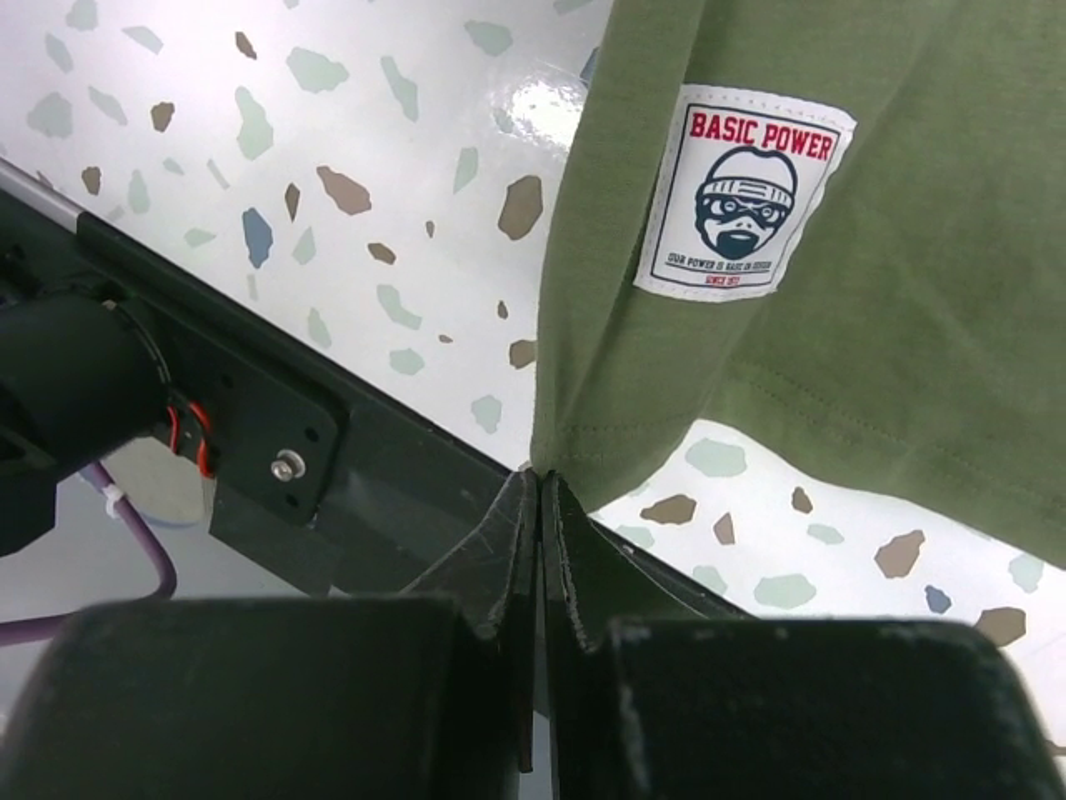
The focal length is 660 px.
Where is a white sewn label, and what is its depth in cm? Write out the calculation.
Location: (750, 162)
Edges: (722, 300), (769, 95)
Span in pixels = sqrt((769 - 722)^2 + (300 - 95)^2) = 210 px
Physical span: about 4.9 cm
Distance = focal length * physical span / span in pixels = 660 * 4.9 / 210 = 15.4 cm
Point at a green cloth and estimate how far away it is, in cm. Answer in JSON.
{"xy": [901, 365], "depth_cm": 18.1}
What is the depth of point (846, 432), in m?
0.194
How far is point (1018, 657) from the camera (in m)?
0.213
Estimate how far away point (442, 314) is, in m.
0.223
